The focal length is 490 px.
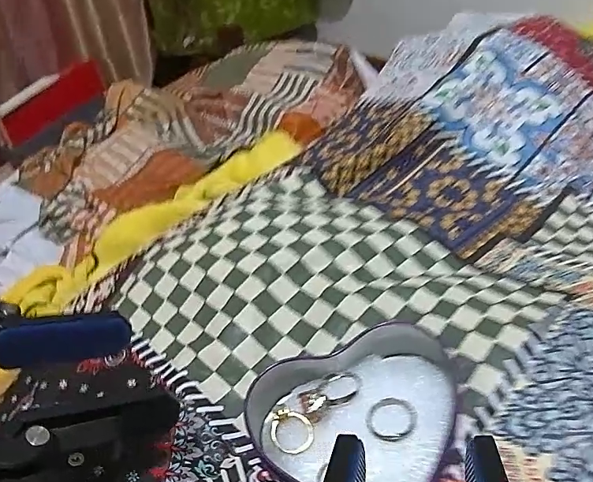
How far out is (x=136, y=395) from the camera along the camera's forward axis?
13.9 centimetres

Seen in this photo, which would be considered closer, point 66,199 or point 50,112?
point 66,199

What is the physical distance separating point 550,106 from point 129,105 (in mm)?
775

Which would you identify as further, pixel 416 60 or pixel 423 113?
pixel 416 60

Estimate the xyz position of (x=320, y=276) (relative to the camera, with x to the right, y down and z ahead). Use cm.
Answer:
(1.5, 2.2, 30.3)

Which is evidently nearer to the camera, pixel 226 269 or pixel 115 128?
pixel 226 269

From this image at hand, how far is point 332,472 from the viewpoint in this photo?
9.7 cm

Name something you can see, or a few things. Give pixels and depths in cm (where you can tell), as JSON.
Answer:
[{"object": "green box", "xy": [231, 4], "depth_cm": 137.5}, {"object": "silver ring", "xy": [391, 420]}, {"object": "gold ring", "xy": [292, 433]}]

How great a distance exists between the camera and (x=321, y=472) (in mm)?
191

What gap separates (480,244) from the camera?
343mm

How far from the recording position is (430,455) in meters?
0.183

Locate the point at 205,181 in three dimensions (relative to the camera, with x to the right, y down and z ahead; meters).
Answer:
(-0.094, -0.062, 0.495)

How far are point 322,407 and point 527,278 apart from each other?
17.6 cm

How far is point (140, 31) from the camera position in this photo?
161.0 cm

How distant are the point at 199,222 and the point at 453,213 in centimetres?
19.7

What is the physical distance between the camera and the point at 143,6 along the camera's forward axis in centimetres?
156.4

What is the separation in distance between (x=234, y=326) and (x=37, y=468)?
179 millimetres

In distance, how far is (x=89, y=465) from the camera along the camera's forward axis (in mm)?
120
